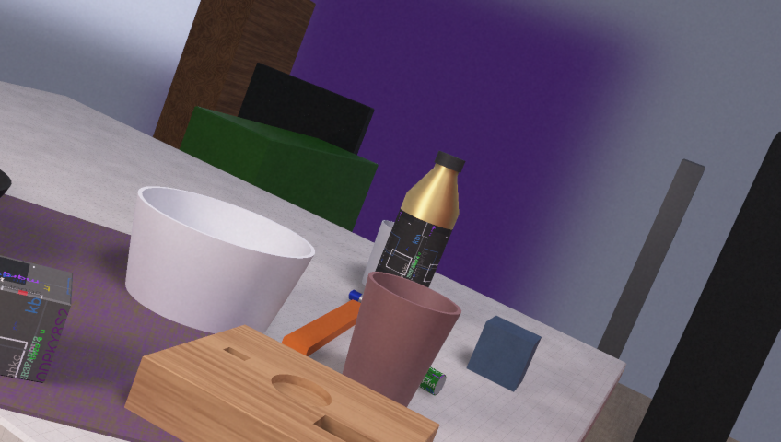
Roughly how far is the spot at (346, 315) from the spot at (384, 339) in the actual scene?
196 mm
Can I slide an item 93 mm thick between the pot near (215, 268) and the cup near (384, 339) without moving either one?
no
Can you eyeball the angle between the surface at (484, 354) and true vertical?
0 deg
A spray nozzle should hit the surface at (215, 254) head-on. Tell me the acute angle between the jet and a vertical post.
80 deg
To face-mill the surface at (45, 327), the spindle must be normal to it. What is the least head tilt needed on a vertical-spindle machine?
90 deg
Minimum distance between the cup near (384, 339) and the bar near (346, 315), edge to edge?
40 mm
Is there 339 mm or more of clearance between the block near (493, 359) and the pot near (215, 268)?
no
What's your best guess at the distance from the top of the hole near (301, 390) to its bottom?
5 mm
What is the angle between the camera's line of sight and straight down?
83 deg
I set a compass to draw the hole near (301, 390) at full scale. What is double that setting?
36 mm
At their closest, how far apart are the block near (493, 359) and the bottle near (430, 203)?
84 mm
